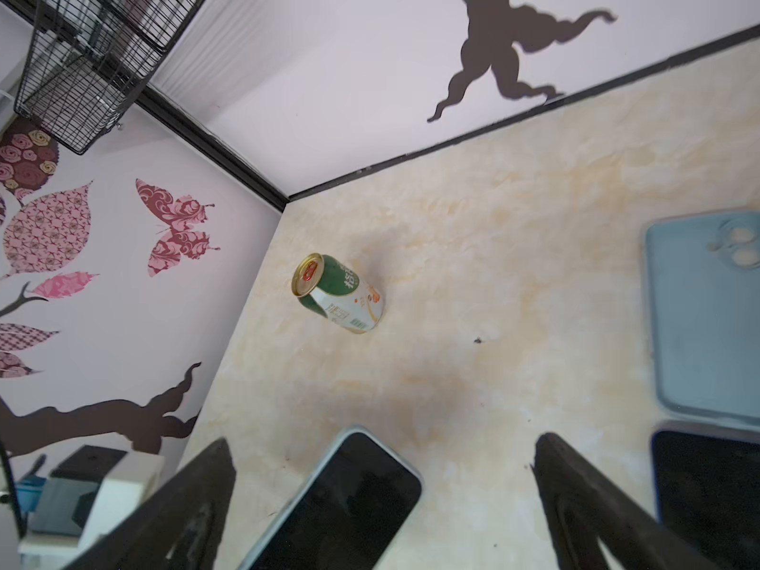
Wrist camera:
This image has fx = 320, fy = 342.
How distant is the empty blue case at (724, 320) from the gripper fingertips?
approximately 28.0 centimeters
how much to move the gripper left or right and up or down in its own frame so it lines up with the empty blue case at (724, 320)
24.4 centimeters right, 4.3 centimeters down
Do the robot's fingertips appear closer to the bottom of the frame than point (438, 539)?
no
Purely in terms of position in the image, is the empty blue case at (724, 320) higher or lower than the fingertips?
higher
